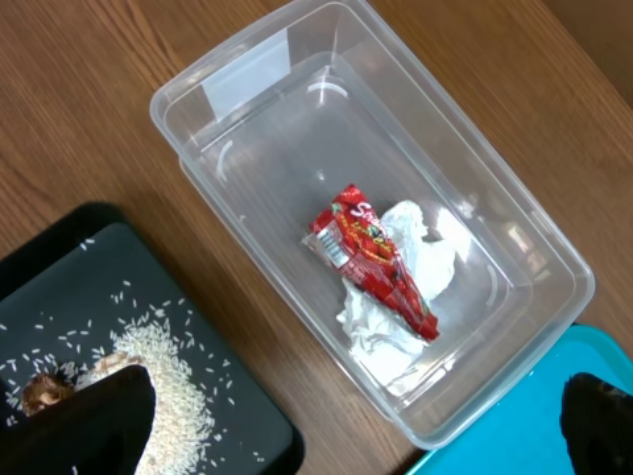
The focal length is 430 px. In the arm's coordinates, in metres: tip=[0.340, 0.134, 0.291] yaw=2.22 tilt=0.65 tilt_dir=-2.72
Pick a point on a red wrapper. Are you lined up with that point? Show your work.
Red wrapper: at (348, 239)
Spot straight below the gripper: (300, 333)
Offset right in the image ≈ 0.032 m
Offset up in the image ≈ 0.075 m
Image right, in the arm's axes = (cos(yaw), sin(yaw)) = (cos(2.22), sin(2.22)) = (-0.605, 0.797)
Image up, in the arm's axes = (-sin(yaw), cos(yaw)) = (-0.797, -0.605)
Move = offset right × image right + offset up × image up = 0.032 × (-0.605, 0.797) + 0.075 × (-0.797, -0.605) = (-0.079, -0.020) m
Target = tip + move = (0.340, 0.134) + (-0.079, -0.020) = (0.261, 0.114) m
Length of the move = √((-0.079)² + (-0.020)²) = 0.081 m
Lined up (within 0.02 m)? 0.081 ≥ 0.02, so no
